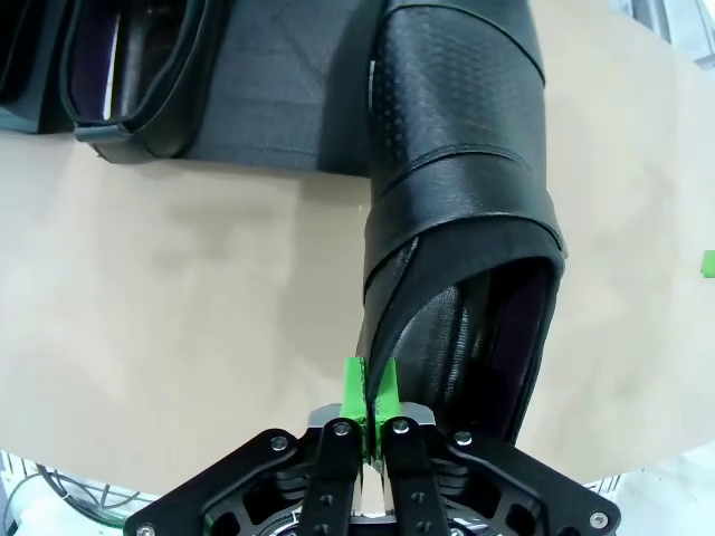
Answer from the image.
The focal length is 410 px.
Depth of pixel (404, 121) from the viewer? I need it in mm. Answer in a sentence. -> From where the picture was taken, pixel (404, 121) is about 130 mm away.
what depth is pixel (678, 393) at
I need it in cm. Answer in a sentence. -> From the viewpoint of this photo, pixel (678, 393) is 41.3 cm away.
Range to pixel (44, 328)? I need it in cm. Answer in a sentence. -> The camera is separated from pixel (44, 328) by 27.1 cm.
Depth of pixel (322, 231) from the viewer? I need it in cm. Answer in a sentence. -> The range from the camera to pixel (322, 231) is 31.1 cm.
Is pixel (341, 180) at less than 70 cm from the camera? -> yes
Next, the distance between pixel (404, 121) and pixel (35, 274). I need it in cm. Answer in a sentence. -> The segment joining pixel (404, 121) and pixel (35, 274) has a length of 32.6 cm.
